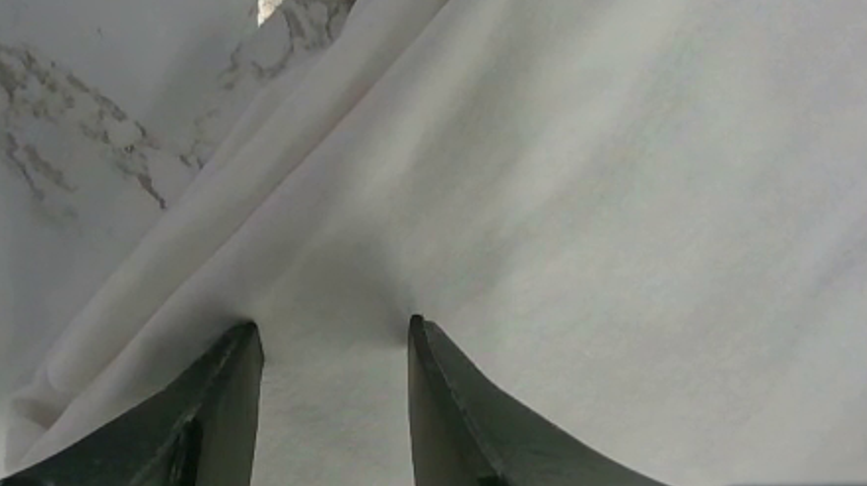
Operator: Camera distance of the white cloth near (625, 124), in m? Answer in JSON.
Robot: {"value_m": 0.144}
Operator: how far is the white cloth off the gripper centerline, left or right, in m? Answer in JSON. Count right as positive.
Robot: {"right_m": 0.056}
